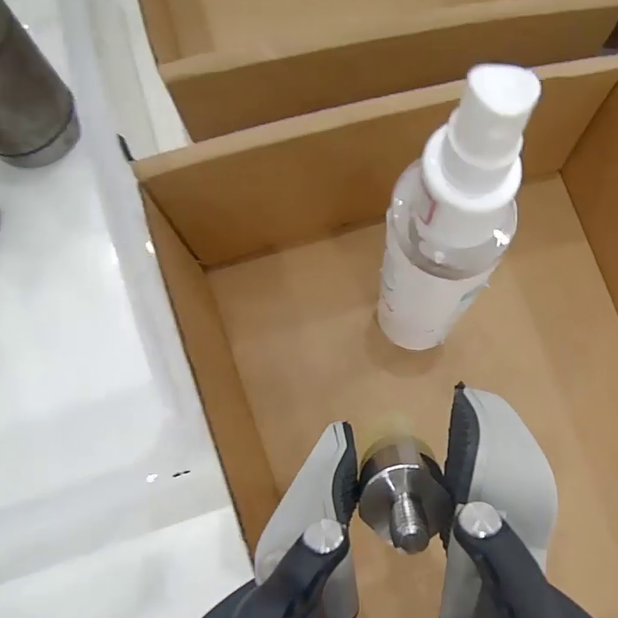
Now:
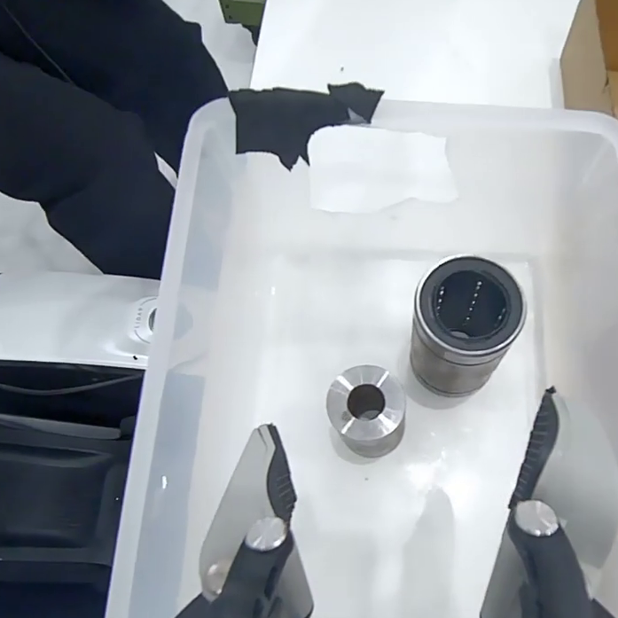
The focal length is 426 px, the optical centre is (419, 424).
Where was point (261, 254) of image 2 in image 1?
out of view
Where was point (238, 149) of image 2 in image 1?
out of view
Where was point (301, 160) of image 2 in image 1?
out of view
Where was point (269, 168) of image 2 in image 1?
out of view
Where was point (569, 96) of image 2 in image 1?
out of view
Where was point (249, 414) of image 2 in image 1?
out of view
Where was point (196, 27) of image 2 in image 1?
out of view
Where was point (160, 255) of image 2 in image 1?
out of view
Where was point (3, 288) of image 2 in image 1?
out of view
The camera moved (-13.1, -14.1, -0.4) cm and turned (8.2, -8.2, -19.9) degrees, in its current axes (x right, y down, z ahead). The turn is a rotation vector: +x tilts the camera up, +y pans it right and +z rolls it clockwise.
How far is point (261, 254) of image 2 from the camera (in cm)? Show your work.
In image 1: out of view, so can't triangulate
Depth by eye ≈ 26.8 cm
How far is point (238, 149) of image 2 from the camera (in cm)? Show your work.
In image 1: out of view, so can't triangulate
Depth by eye ≈ 19.8 cm
